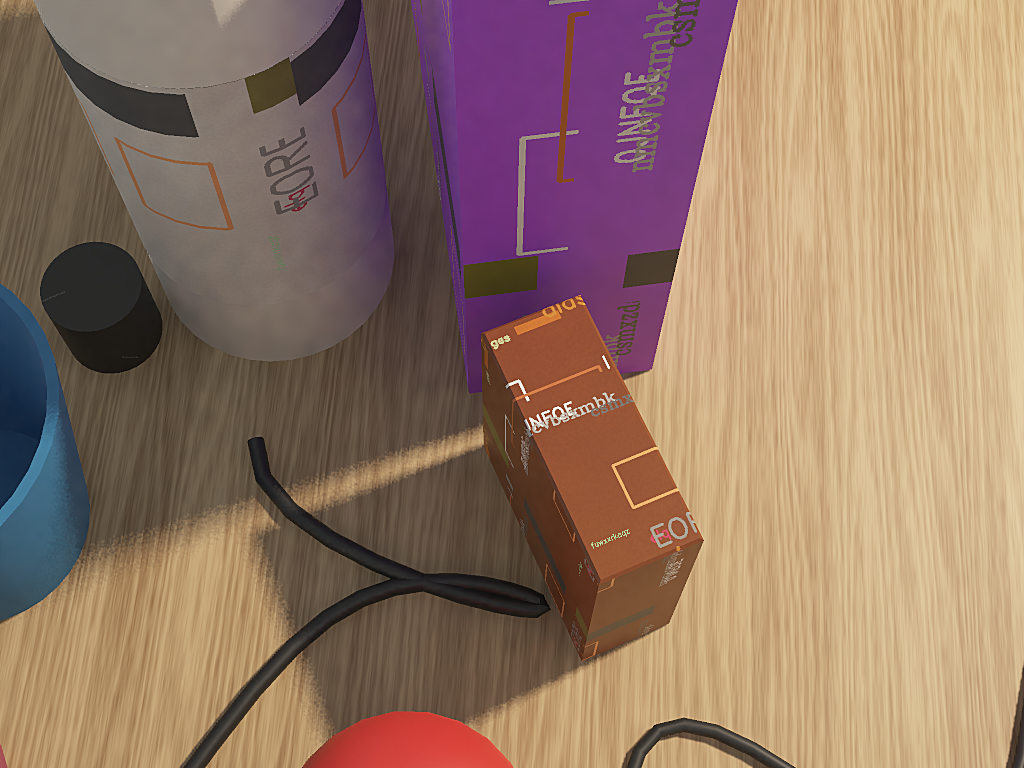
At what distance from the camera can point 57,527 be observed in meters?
0.41

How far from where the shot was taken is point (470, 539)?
454 mm

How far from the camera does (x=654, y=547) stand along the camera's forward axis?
14.43 inches

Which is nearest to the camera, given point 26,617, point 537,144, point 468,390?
point 537,144

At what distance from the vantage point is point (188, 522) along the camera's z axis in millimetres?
455

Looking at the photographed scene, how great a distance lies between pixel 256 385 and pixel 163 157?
0.12 meters

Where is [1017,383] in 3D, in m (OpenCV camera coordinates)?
(0.160, 0.000, 0.476)

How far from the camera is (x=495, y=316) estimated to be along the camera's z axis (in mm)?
424

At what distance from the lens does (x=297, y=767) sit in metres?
0.43

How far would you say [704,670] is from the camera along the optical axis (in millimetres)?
439

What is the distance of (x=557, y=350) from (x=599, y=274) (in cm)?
3.3

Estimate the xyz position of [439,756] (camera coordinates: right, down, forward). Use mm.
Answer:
(-18, 92, 373)

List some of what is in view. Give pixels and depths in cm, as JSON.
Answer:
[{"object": "cap", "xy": [101, 307], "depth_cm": 44.9}]

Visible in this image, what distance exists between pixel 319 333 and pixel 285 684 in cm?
10.7

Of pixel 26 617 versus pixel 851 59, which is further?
pixel 851 59

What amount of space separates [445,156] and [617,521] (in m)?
0.12

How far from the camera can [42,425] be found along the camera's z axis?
447 mm

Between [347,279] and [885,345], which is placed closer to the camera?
[347,279]
